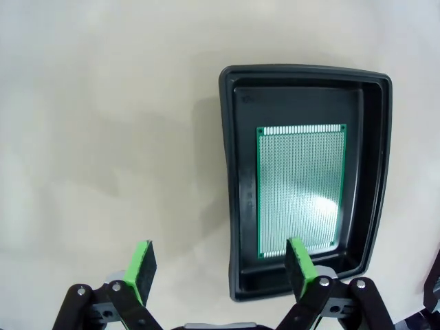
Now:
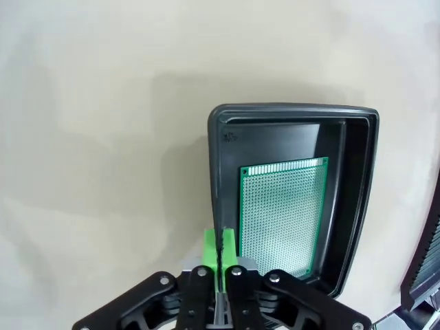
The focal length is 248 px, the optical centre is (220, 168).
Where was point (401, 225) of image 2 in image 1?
[425, 208]
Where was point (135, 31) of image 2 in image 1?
out of view
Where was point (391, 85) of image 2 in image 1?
[402, 56]
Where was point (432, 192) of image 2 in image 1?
out of view
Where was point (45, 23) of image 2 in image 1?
out of view
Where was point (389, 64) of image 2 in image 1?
[398, 37]
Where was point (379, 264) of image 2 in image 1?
[401, 250]
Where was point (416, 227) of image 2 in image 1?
out of view
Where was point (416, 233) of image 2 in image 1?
out of view
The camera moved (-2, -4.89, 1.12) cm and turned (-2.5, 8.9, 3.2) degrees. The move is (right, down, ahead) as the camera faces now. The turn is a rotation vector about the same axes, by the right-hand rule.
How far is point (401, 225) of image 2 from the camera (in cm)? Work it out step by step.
In image 1: (425, 208)
Lens distortion: too large to triangulate
Estimated depth ≈ 26.1 cm
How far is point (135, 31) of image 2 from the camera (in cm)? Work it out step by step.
In image 1: out of view, so can't triangulate
Estimated depth ≈ 13.2 cm
